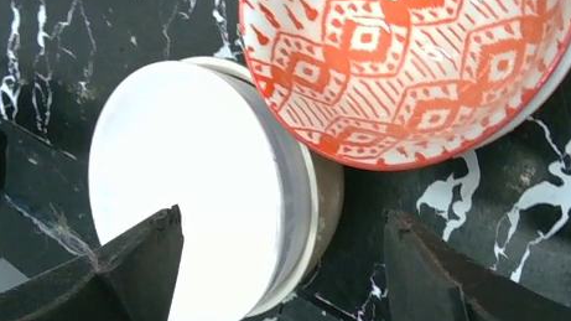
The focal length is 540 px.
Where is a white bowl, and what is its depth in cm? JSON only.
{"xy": [195, 191], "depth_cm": 21.2}
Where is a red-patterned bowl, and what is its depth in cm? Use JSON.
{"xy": [418, 4], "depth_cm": 21.0}
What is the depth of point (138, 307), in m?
0.108
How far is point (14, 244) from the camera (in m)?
0.447
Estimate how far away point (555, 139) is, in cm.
21.5
